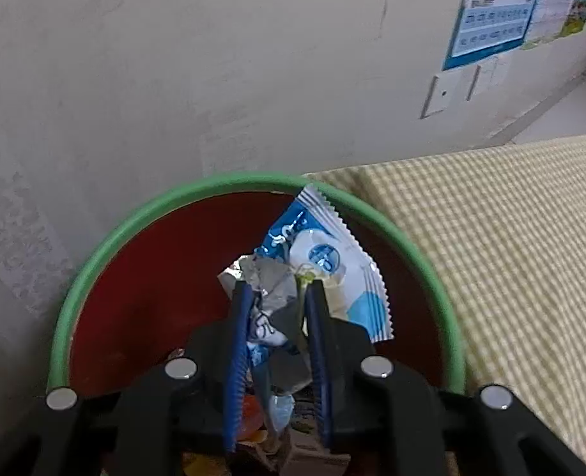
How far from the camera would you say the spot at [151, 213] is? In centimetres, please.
25.6 cm, roughly.
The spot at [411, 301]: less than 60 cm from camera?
yep
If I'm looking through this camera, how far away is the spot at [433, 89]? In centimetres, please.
Roughly 62.6 cm.
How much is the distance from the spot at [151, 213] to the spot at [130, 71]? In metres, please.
About 0.131 m, straight-line.
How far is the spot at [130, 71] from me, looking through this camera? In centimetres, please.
The camera is 28.7 cm from the spot at [130, 71].
